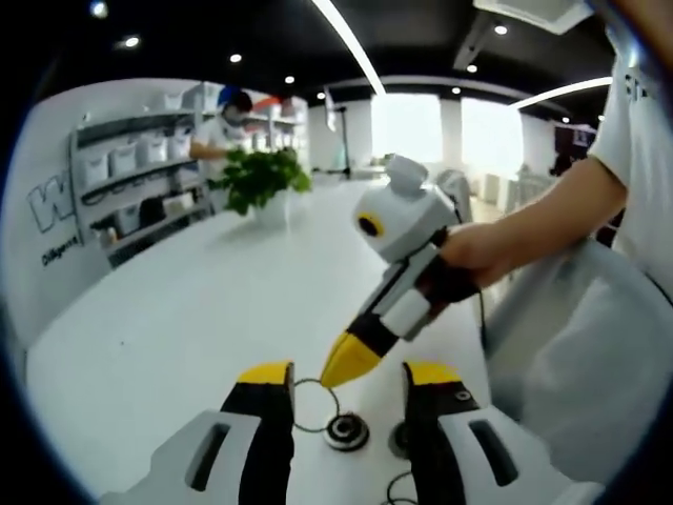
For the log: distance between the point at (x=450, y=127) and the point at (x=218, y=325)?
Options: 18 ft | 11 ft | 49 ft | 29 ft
18 ft
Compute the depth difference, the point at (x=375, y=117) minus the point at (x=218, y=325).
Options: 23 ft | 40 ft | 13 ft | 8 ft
13 ft
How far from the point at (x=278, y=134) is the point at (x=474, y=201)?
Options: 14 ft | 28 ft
14 ft
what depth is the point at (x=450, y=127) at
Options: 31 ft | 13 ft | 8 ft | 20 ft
13 ft
